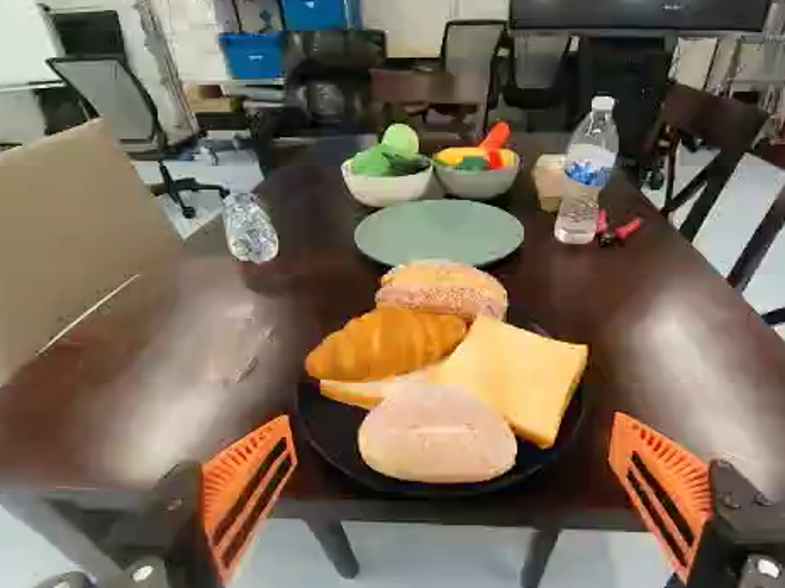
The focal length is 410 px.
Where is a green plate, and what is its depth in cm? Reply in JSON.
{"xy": [439, 234], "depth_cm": 62.7}
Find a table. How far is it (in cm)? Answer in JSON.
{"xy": [658, 380], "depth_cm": 37.5}
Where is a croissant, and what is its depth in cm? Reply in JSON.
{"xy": [378, 344], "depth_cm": 33.4}
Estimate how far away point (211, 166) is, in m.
3.522
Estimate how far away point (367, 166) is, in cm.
67.4
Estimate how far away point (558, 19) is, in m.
2.861
